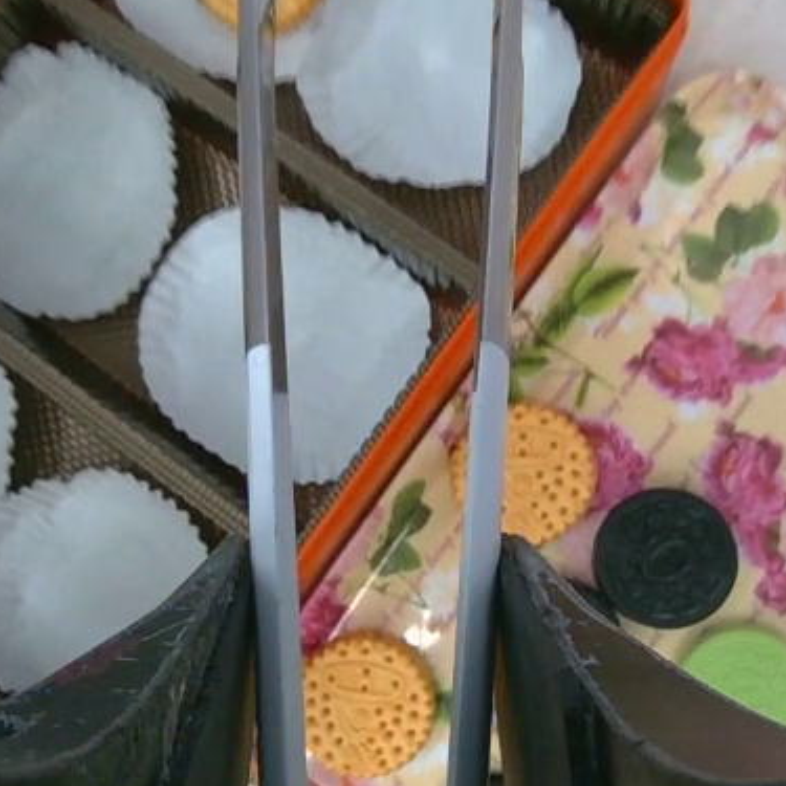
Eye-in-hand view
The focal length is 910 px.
If the two vertical halves of the frame changed places, would the black cookie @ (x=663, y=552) be found to the right of the centre line?
Options: yes | no
=> no
Pushing it toward the image centre, which direction does the black cookie go: left or right?
Options: left | right
=> left
To centre the floral tray @ (x=768, y=235), which direction would be counterproductive to pan, left or right?
Options: left | right
=> left
